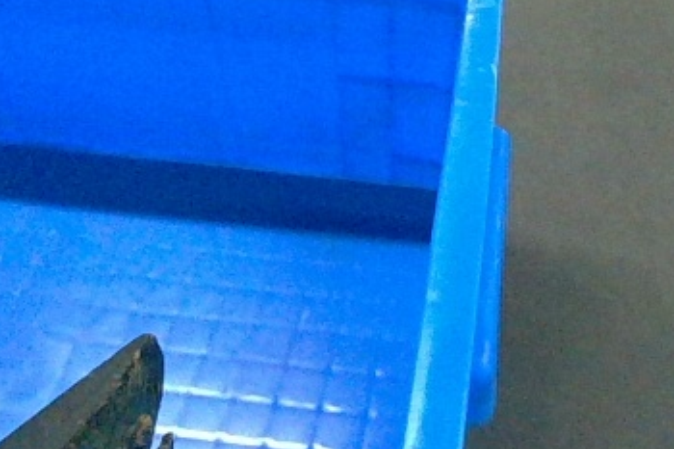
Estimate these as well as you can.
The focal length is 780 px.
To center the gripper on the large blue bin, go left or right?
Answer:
Looks like left.
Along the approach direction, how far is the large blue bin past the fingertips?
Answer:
Close to 29.4 centimeters.
